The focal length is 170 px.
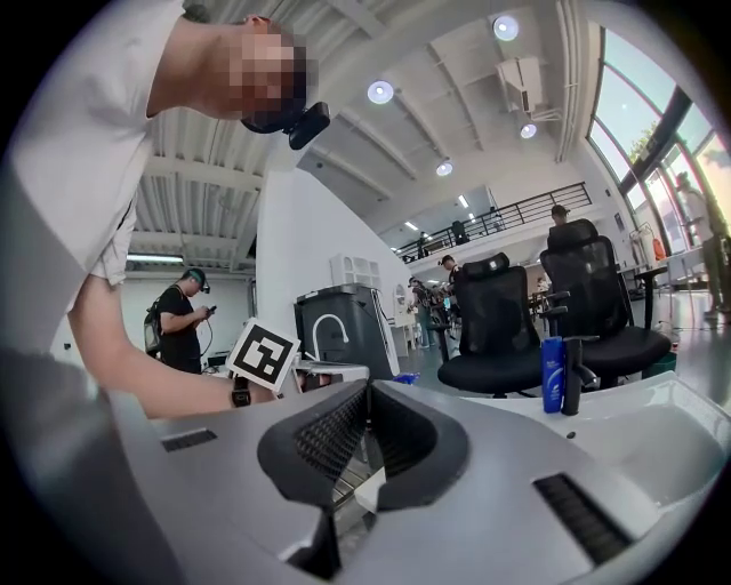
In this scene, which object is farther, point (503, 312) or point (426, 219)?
point (426, 219)

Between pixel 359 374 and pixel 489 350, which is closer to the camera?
pixel 359 374

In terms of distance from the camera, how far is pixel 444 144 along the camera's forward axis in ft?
13.403

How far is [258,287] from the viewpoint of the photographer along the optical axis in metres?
1.215

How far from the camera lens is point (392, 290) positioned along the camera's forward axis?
3.746m

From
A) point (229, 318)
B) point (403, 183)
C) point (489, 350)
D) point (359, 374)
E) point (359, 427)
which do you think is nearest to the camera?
point (359, 427)

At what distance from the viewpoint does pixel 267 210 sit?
1.270m

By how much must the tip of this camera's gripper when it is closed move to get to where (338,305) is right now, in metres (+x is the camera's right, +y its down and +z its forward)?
(-0.226, 0.050, 1.090)

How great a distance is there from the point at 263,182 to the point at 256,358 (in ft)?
6.590

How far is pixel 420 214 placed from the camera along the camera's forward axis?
5.567 meters

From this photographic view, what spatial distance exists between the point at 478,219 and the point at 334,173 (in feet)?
15.389

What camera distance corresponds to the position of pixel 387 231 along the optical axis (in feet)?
20.584

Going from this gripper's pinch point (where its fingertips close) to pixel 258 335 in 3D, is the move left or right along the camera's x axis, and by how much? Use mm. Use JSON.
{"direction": "left", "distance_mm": 124}

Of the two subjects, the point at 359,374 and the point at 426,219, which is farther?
the point at 426,219

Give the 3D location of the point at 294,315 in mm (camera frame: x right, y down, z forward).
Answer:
(-631, 202, 1318)

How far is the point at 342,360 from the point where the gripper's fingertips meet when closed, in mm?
1107

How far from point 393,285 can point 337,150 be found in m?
3.958

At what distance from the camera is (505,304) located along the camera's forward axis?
0.968 metres

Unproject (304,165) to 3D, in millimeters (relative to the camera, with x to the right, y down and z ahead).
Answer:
(-1836, -3445, 3887)

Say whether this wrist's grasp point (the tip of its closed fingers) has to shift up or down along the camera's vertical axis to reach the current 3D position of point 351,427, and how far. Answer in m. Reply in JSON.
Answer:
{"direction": "down", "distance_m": 0.023}

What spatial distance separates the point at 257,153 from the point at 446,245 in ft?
18.195

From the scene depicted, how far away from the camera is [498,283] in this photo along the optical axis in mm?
1058

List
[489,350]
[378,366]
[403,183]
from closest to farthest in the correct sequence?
[489,350] → [378,366] → [403,183]

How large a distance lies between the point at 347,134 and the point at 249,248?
3.694 m

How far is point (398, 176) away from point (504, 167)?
3458mm

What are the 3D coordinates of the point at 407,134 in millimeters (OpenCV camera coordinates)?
(1004, -4439, 3789)

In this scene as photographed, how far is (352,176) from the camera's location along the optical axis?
4670 millimetres
